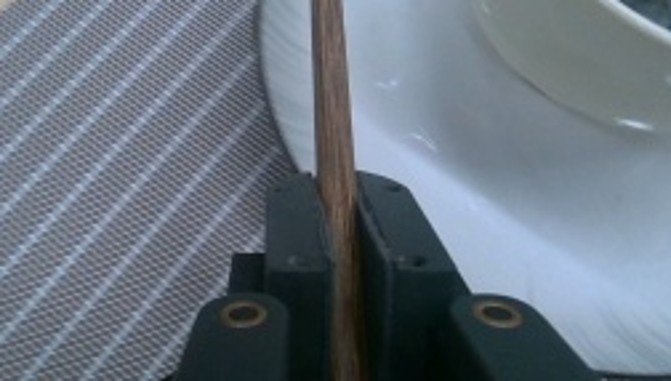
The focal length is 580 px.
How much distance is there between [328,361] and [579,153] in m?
0.129

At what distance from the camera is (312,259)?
8.0 cm

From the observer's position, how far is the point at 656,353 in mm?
145

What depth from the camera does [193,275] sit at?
0.162 meters

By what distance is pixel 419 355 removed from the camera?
0.260ft

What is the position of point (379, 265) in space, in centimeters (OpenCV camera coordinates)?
(0.6, 1.0, 8.2)

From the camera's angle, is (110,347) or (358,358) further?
(110,347)

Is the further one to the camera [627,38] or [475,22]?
[475,22]

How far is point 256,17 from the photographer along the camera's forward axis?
15.2 centimetres

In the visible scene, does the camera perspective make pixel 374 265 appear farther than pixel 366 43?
No

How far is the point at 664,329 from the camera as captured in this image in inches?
6.05

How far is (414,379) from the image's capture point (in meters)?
0.080

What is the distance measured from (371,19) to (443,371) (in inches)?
5.28

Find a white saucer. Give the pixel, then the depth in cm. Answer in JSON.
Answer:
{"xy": [408, 97], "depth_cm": 17.9}

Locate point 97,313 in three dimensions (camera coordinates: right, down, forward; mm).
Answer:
(-66, 34, 155)

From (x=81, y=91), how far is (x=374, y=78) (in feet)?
0.300

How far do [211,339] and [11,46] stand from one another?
0.157m

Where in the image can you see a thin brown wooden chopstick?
(328, 41)

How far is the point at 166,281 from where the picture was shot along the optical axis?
0.526 ft
